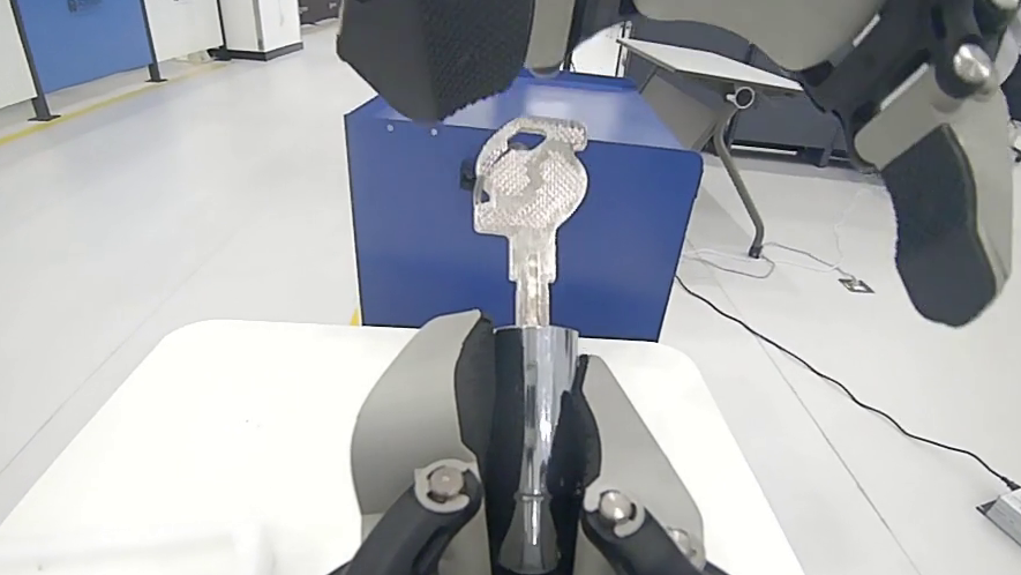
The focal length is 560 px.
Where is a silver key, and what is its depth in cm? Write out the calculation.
Location: (525, 194)
Edges: (474, 221), (564, 221)
Size in the image = 564 - 474 = 90 px
Actual size ≈ 2.1 cm
Distance from the camera = focal length · actual size / size in the image = 560 · 2.1 / 90 = 13.1 cm
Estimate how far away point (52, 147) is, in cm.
290.8
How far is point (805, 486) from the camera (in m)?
1.371
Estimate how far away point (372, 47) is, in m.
0.119
